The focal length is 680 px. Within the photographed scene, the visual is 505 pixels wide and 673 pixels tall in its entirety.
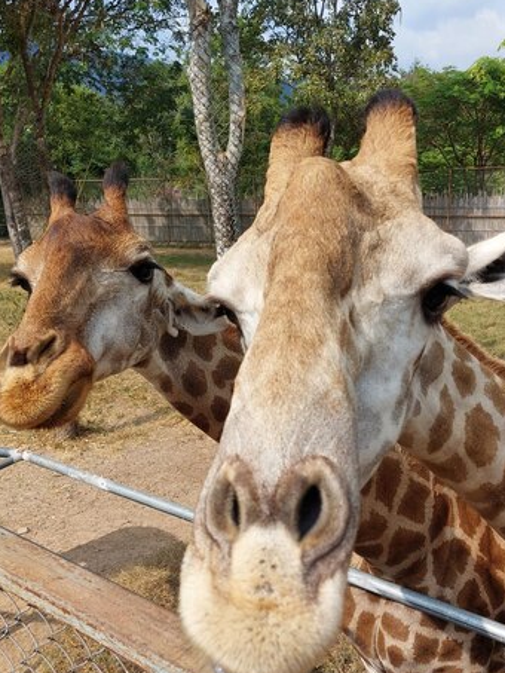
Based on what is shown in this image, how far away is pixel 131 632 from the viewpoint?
49.6 inches

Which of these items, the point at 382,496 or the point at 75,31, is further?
the point at 75,31

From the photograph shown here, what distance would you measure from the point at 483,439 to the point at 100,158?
1250 inches

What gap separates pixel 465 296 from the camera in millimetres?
1677

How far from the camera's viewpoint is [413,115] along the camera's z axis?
1965 millimetres

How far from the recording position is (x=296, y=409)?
46.7 inches

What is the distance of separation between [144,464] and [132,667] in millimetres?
2958

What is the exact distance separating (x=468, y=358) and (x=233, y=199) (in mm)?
4481

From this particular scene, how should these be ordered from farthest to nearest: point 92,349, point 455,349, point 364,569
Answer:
1. point 92,349
2. point 364,569
3. point 455,349

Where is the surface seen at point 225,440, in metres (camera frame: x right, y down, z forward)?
(-0.05, 0.19, 1.24)

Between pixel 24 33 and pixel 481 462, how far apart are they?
11.7m

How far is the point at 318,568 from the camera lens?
3.43ft

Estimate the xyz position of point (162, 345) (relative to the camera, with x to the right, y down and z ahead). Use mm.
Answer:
(-454, 47, 3448)

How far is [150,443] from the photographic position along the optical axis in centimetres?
709

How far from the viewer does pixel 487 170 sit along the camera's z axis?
2070 centimetres

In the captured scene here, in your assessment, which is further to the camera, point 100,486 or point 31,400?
point 31,400

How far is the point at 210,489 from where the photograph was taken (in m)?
1.16

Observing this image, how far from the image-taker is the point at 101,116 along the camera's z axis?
90.7 feet

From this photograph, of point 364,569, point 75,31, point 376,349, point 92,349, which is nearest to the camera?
point 376,349

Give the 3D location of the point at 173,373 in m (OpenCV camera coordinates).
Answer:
(-0.39, 0.19, 3.36)

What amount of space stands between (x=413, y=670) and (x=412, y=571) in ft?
1.19

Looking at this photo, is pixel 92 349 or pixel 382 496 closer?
pixel 382 496

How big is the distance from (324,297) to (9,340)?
6.63 feet
